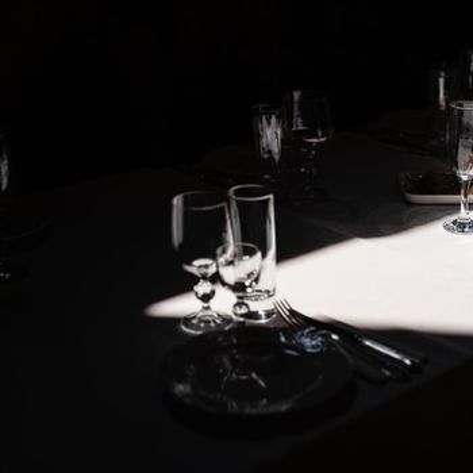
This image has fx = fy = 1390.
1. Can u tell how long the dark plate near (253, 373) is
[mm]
229mm
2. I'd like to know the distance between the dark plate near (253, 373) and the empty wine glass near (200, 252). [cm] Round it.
18cm
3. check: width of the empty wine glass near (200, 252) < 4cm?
No
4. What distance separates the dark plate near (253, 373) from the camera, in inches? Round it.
67in
